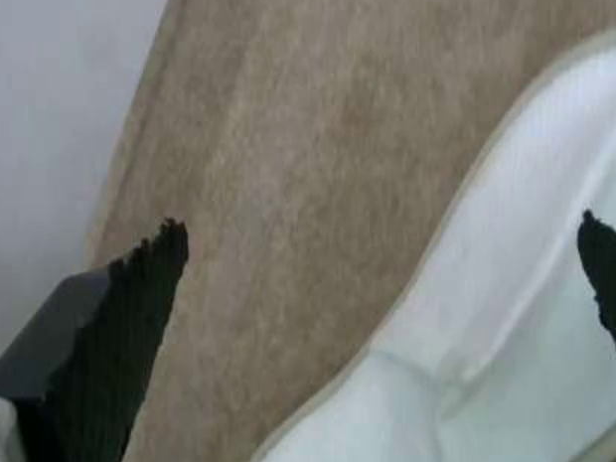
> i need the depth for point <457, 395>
Maybe 8.0 inches.
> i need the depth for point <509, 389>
Maybe 7.5 inches.
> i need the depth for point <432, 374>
Maybe 8.4 inches.
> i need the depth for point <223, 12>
Maybe 18.8 inches.
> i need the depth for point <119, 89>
Maybe 19.8 inches.
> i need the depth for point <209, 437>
Maybe 13.5 inches.
